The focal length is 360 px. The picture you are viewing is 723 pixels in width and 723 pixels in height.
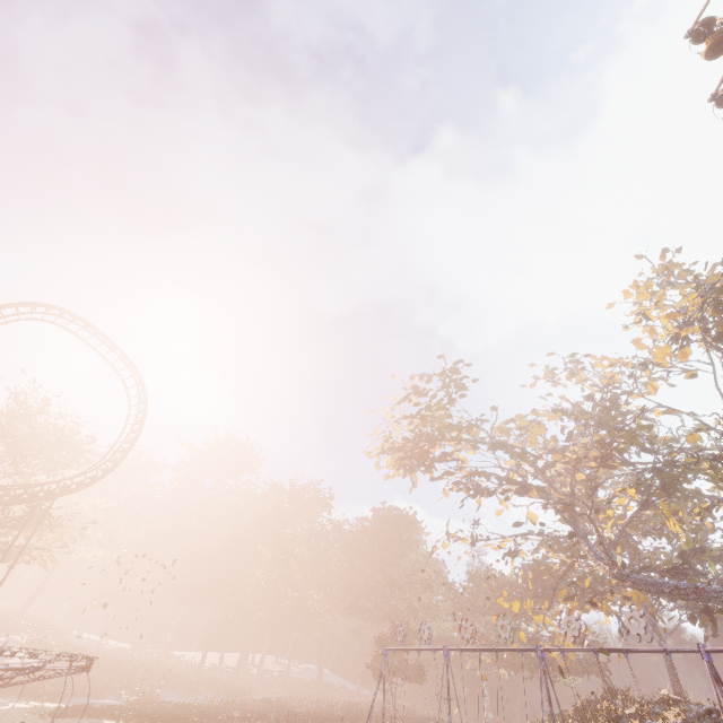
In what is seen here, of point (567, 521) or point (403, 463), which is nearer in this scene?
point (567, 521)

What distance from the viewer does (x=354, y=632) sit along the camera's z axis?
74625 mm

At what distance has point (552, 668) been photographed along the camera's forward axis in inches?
1645

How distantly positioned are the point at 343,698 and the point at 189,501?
43.1m

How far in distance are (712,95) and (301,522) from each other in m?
83.3

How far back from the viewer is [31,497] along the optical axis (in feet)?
75.8

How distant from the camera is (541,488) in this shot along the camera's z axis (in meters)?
23.7

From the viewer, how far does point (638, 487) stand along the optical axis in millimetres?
22953

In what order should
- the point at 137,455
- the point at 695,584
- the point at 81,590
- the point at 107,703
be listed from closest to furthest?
the point at 695,584 < the point at 107,703 < the point at 137,455 < the point at 81,590

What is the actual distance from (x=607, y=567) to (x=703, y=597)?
180 inches

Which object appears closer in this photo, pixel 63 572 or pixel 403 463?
pixel 403 463

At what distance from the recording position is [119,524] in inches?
2295

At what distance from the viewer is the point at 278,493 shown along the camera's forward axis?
78125 mm

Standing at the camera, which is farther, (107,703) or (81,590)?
(81,590)

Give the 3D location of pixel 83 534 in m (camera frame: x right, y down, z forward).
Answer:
(-25.66, 15.98, 33.31)

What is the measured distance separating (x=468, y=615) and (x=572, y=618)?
58.0 metres

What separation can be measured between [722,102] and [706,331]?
15753 mm

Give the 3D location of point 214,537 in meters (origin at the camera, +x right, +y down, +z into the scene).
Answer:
(-26.00, 30.98, 63.75)

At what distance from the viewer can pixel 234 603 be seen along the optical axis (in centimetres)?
5962

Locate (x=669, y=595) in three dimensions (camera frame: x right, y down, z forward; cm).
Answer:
(1799, 1370, 2112)

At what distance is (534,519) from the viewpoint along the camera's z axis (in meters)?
25.6

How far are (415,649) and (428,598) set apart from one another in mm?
40947

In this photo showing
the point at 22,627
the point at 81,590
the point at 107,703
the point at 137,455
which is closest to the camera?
the point at 107,703
